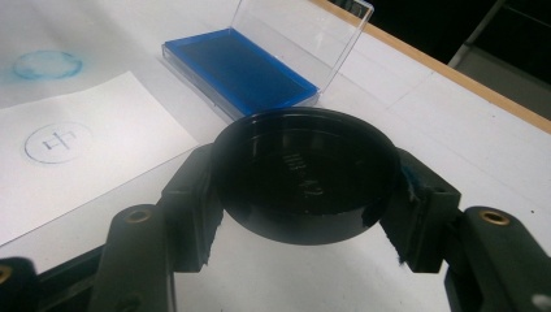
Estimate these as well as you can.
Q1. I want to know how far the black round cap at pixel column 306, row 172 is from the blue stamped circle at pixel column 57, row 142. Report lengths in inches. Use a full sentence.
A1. The black round cap at pixel column 306, row 172 and the blue stamped circle at pixel column 57, row 142 are 7.1 in apart.

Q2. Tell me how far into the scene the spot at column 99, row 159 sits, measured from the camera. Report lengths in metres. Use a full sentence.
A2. From where the picture was taken, the spot at column 99, row 159 is about 0.189 m away.

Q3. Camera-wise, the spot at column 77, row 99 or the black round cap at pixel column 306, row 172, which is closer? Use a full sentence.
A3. Of the spot at column 77, row 99 and the black round cap at pixel column 306, row 172, the one in front from the camera's view is the black round cap at pixel column 306, row 172.

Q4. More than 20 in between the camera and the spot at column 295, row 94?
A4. no

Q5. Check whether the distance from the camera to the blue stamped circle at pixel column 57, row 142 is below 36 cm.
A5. yes

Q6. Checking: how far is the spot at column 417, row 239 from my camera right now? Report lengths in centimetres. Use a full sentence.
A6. The estimated depth of the spot at column 417, row 239 from the camera is 7.5 cm.

